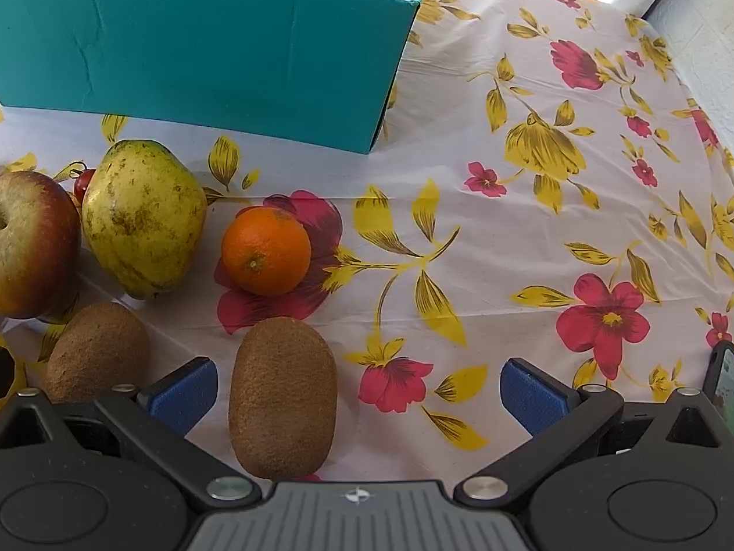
What gripper opening do I need for the mandarin located at (265, 245)?
4.0cm
How far apart are the mandarin located at (265, 245) and the red apple located at (20, 227) in real space, point to point?
11.2cm
